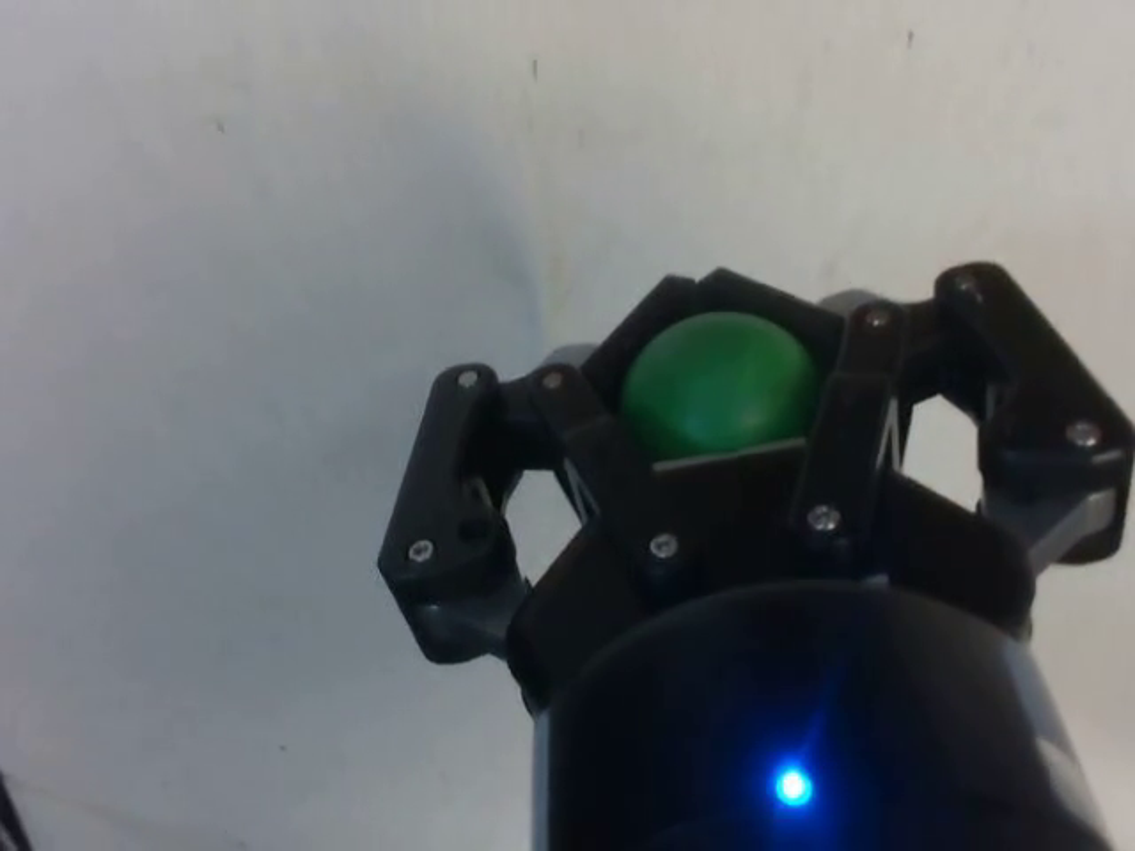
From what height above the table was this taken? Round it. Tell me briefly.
The camera is at 0.37m.

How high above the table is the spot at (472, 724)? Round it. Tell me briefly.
Its height is 0.00m.

